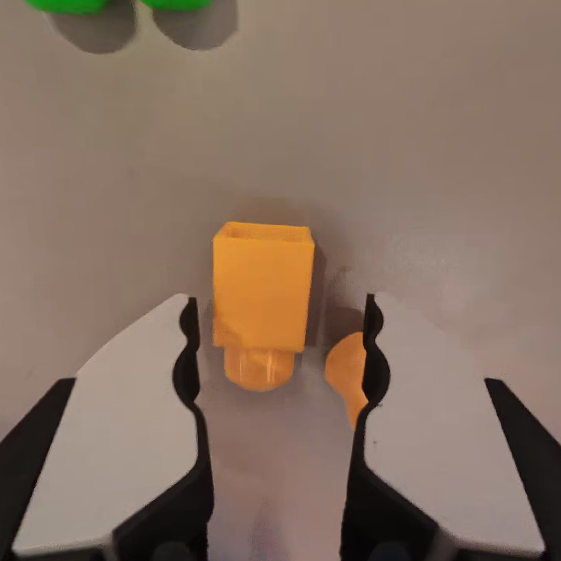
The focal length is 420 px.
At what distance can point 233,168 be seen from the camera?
0.157 metres

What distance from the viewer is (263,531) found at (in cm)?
20.2

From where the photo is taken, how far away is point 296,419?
0.604 ft

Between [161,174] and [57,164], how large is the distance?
0.037 metres

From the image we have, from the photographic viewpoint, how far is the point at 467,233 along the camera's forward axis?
0.529 feet

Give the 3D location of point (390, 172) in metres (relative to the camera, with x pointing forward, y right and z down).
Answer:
(0.156, 0.040, -0.038)

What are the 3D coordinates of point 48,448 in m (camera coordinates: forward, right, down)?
(0.072, -0.042, 0.030)

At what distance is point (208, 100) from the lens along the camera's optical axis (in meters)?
0.151

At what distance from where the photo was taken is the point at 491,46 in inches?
5.73

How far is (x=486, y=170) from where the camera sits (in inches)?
6.12

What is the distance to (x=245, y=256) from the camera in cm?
13.2

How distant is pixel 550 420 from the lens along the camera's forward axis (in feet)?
0.601

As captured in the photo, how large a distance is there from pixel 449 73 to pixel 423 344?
9.9cm

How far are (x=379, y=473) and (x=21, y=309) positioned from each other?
16.2 centimetres

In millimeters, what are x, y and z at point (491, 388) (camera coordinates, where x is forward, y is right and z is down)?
(86, 45, 23)
